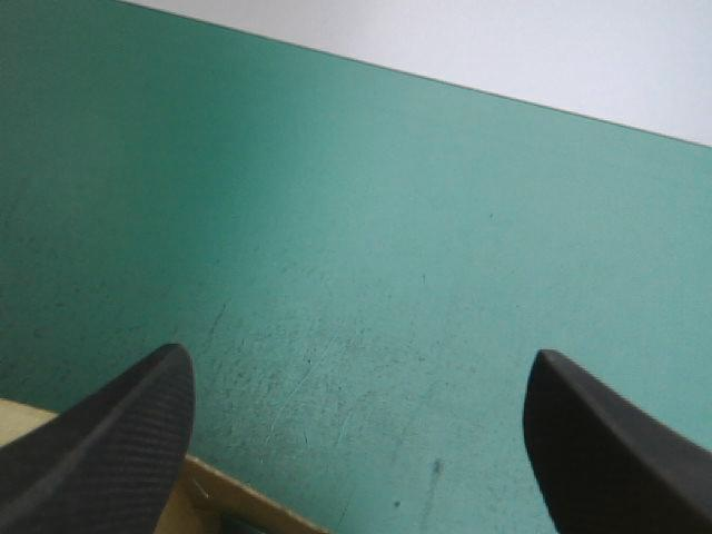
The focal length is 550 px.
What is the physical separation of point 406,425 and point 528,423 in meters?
0.302

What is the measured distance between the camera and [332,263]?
1.506ft

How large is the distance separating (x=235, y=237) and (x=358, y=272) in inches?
4.26

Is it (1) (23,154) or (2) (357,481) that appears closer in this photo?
(2) (357,481)

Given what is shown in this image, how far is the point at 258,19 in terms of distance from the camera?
567 mm

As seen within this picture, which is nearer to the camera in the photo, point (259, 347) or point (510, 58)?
point (259, 347)

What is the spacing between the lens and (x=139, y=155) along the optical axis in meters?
0.492

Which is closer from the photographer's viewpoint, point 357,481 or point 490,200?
point 357,481

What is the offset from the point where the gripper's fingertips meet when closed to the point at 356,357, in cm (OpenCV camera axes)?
(0.0, 5.8, 30.3)

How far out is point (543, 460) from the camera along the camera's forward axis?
112 millimetres

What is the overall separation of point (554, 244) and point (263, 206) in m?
0.256

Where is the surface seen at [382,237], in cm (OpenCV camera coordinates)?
(2.4, -0.3, 47.3)

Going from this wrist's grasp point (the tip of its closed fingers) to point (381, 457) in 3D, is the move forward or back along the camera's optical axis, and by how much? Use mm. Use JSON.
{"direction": "forward", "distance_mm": 273}

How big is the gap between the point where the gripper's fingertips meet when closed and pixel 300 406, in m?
0.301

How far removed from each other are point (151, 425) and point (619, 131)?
21.63 inches

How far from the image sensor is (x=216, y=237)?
46.2cm

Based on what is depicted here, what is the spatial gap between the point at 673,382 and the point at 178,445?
1.429 ft

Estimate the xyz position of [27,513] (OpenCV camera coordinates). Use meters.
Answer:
(-0.037, 0.031, 0.063)

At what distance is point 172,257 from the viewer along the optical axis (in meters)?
0.452

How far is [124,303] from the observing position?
17.01 inches

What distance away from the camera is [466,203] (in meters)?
0.494

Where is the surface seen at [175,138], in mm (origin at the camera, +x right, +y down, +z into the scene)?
(-163, -94, 503)

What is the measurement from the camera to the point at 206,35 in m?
0.562

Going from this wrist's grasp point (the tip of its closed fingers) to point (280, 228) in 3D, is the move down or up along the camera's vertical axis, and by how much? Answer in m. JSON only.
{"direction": "up", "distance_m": 0.043}

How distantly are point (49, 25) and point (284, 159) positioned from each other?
11.08 inches
